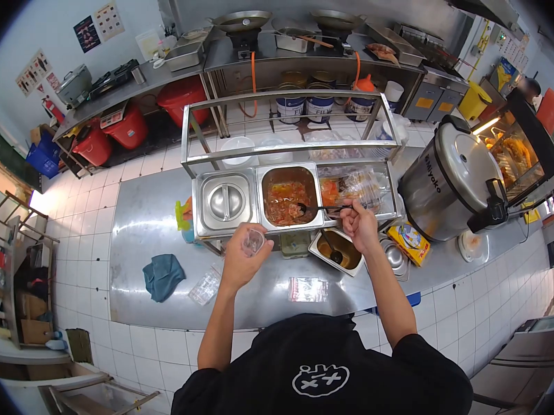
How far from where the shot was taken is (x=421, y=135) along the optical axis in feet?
7.061

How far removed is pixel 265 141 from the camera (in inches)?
31.67

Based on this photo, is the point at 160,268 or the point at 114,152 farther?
the point at 114,152

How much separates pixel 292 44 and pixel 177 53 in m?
0.954

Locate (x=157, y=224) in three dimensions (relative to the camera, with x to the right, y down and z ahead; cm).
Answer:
(-50.8, 6.8, 79.9)

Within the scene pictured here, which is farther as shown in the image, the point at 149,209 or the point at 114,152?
the point at 114,152

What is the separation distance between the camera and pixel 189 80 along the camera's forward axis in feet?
5.021

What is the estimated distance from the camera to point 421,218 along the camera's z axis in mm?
713

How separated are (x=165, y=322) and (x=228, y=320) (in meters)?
0.458

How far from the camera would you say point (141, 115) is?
185.8cm

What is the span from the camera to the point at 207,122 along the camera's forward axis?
1923 millimetres

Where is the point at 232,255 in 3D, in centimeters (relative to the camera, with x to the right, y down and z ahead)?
(-8.4, 9.0, 38.8)

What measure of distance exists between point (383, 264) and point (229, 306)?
35.0 cm

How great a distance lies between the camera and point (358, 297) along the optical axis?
58.78 inches

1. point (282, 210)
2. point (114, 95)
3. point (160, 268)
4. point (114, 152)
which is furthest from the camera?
point (114, 152)

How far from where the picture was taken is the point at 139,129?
188.5 cm

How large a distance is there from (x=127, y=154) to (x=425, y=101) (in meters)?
3.511

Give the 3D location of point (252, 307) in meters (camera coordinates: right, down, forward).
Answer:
(-0.087, 0.358, 0.698)

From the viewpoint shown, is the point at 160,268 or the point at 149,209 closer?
the point at 160,268

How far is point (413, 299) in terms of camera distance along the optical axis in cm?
90.7

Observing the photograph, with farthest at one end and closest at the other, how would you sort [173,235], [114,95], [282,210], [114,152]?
[114,152] > [114,95] > [173,235] > [282,210]

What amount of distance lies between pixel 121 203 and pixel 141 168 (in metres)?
1.495

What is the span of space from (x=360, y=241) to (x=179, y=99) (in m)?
2.024
